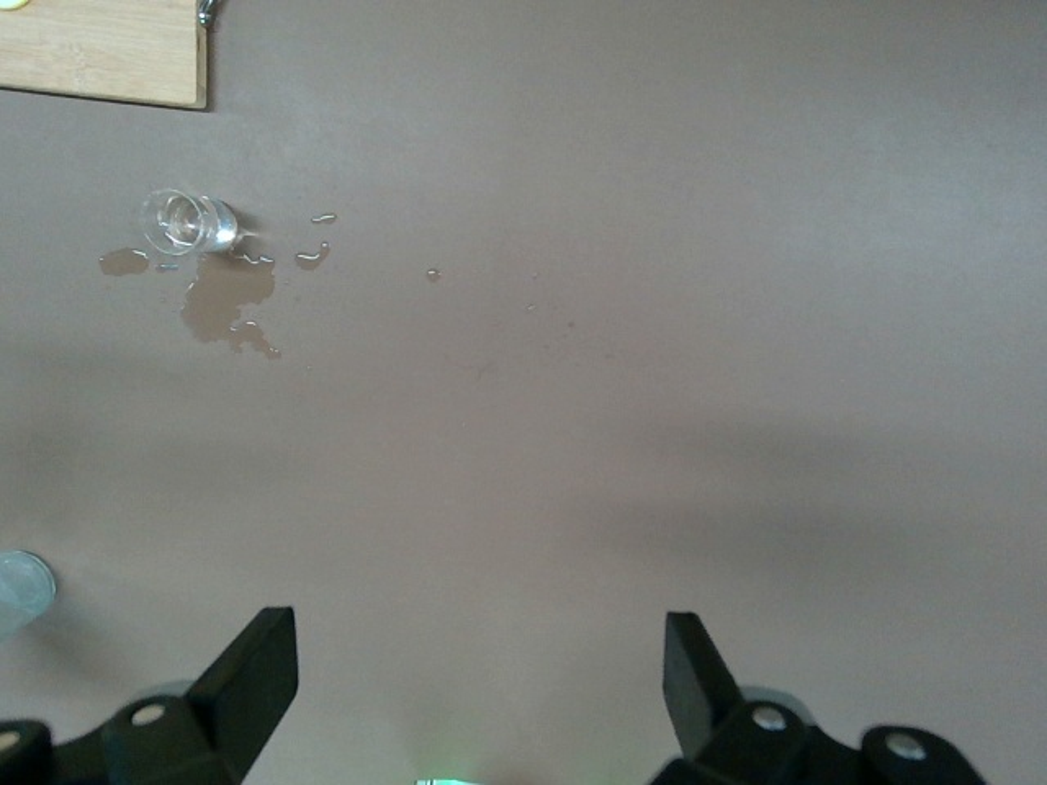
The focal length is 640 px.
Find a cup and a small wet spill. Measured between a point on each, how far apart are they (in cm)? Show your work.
Cup: at (180, 221), depth: about 53.5 cm
Small wet spill: at (128, 260), depth: about 54.3 cm
Offset in the image plane: about 5.9 cm
Depth offset = 54.3 - 53.5 = 0.8 cm
Distance = sqrt(offset in the image plane^2 + depth offset^2) = sqrt(5.9^2 + 0.8^2) = 6.0 cm
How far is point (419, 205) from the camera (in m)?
0.528
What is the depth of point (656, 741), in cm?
63.8
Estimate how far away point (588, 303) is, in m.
0.543
